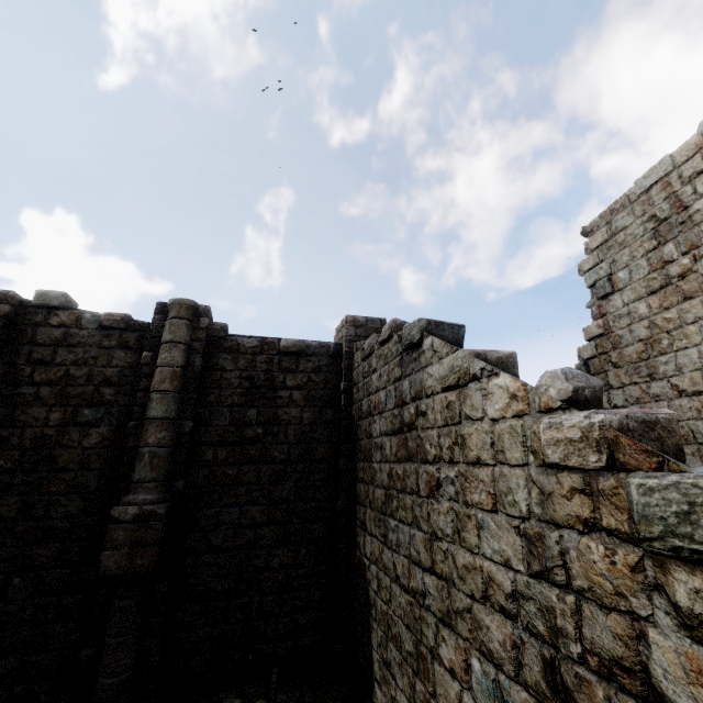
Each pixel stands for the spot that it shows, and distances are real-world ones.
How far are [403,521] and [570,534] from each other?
327 centimetres

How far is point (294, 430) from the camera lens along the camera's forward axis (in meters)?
9.23

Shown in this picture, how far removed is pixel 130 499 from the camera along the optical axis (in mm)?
7293

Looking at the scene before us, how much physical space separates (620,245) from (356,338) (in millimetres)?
6571

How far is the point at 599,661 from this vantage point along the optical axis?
2.54 m

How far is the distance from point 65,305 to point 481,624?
10593mm

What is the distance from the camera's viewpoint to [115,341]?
8.73 meters

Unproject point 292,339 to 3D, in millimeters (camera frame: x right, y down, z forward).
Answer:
(-1639, -322, 9805)

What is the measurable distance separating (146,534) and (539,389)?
7.76 metres

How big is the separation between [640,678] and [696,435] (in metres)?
5.73

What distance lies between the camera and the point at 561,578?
2883mm

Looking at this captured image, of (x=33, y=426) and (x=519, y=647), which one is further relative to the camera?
(x=33, y=426)

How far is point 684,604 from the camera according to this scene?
209 centimetres

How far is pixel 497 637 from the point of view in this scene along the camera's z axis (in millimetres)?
3500

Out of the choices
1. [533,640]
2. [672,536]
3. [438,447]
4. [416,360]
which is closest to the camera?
[672,536]

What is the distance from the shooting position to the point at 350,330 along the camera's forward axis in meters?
10.1

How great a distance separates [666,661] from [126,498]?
27.8ft

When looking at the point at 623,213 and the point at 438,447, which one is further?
the point at 623,213

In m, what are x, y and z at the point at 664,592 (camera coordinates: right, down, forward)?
(1.96, 1.51, 2.20)

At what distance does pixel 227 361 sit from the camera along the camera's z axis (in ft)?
30.5

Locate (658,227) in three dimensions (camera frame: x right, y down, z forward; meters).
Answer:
(6.07, -2.44, 6.95)

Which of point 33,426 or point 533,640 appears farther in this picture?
point 33,426

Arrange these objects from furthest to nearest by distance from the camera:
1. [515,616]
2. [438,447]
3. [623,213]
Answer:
[623,213], [438,447], [515,616]
